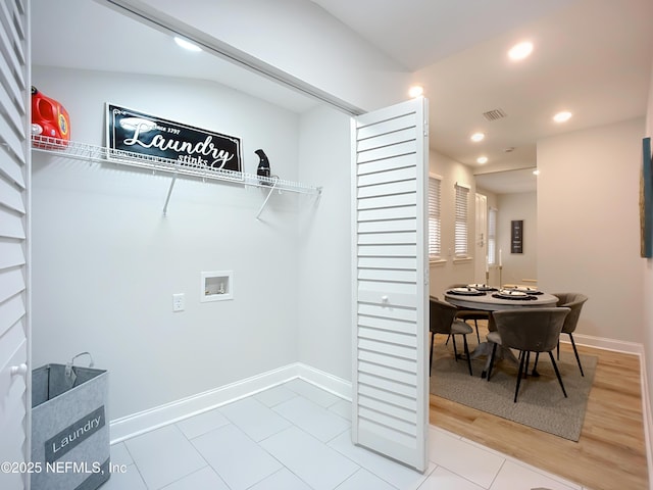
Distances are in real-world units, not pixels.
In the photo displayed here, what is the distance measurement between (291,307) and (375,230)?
4.80 feet

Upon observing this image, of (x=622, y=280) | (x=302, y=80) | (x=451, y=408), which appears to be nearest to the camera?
(x=302, y=80)

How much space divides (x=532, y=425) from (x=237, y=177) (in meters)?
2.83

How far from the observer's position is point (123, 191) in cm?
204

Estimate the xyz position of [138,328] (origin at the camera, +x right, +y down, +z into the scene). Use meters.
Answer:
(-1.25, 0.55, 2.10)

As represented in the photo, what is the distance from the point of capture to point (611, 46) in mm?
2254

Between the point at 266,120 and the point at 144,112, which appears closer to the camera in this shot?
the point at 144,112

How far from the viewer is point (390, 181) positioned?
1812 mm

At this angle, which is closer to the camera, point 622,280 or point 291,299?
point 291,299

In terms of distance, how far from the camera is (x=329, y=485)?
1653 millimetres

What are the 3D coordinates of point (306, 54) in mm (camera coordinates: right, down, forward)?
(-98, -934, 1549)

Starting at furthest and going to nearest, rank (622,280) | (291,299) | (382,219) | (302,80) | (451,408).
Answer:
(622,280)
(291,299)
(451,408)
(382,219)
(302,80)

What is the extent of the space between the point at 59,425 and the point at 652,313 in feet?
11.3

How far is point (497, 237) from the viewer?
9.27 meters

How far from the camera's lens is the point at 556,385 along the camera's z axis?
289 centimetres

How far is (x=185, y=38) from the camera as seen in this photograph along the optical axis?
46.9 inches

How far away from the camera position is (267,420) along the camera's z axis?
228cm

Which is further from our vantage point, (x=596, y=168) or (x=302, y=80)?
(x=596, y=168)

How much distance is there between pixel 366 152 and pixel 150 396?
2.16m

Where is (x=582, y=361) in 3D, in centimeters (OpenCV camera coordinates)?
(283, 129, 349)

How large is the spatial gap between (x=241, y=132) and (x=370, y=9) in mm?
1402

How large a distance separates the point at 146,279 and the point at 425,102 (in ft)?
6.77

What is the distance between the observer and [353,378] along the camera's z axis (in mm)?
1984
